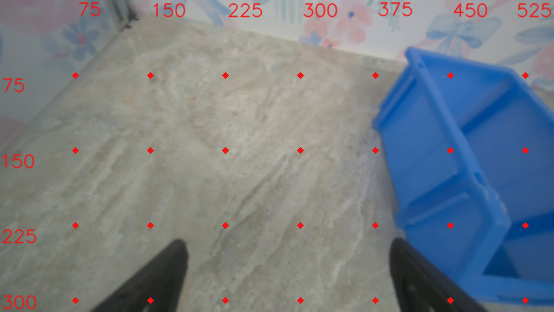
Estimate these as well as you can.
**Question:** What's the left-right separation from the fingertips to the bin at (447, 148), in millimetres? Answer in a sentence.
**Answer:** I'd say 146mm to the right.

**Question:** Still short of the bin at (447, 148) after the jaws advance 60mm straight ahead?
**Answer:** Yes.

